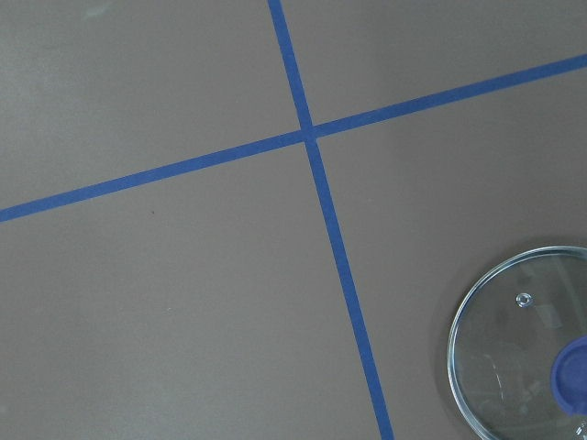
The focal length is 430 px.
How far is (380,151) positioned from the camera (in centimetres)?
34.5

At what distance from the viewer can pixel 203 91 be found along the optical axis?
349mm

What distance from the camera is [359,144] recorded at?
13.59 inches

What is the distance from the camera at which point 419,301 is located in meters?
0.345

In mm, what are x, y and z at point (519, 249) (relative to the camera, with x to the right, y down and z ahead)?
(181, 22, 342)

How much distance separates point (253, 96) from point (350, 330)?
20.7 cm

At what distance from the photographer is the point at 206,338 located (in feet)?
1.150

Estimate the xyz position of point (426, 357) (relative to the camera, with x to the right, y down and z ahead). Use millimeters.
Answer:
(108, 110, 345)

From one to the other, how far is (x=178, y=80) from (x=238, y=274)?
0.167 meters

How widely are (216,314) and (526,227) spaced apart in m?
0.260

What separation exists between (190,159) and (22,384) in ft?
0.777

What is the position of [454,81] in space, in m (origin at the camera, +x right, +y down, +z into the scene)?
(0.129, -0.113, 0.342)

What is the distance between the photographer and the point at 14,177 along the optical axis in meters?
0.355

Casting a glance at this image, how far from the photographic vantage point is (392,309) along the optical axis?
345 millimetres

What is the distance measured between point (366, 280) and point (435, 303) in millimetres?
58

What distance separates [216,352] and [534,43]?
1.176ft

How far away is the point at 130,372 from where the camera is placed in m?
0.353

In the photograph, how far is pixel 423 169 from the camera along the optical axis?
34.4cm
